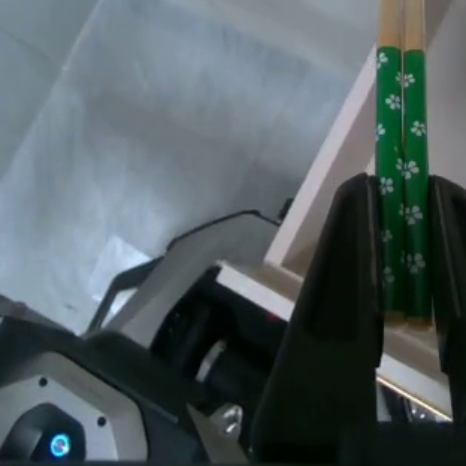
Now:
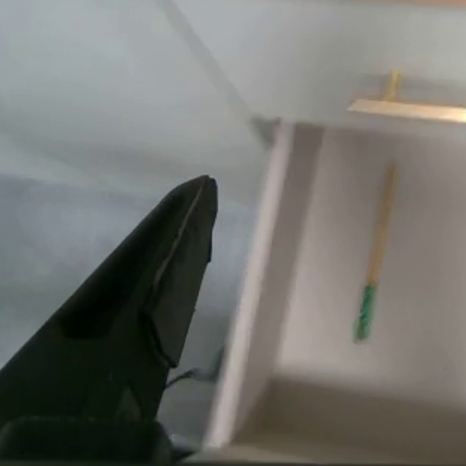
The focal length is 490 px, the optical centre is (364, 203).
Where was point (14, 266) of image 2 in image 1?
[122, 76]
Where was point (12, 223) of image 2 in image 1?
[128, 35]
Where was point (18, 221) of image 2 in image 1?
[133, 35]
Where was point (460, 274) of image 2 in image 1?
out of view
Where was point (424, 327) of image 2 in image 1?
out of view
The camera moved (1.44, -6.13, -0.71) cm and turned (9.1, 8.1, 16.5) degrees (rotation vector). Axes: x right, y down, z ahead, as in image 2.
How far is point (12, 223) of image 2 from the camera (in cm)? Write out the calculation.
Match in image 1: (128, 35)
Lens distortion: small
Corrected for the turn = (128, 35) rotated by (-9.1, -8.1, -16.5) degrees = (15, 193)
Disparity in y = 193 - 223 = -30 px
Pixels from centre = 193 - 203 = -10 px
Depth = (focal length * move down - pixels from centre * move ahead) / disparity = (490 * (-6.13) - (-10) * (-0.71)) / (-30) = (-3003.7 - 7.1) / (-30) = -3010.8 / (-30) = 100.4 cm
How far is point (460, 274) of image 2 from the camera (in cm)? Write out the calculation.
Match in image 1: out of view, so can't triangulate
Estimated depth: about 58.4 cm
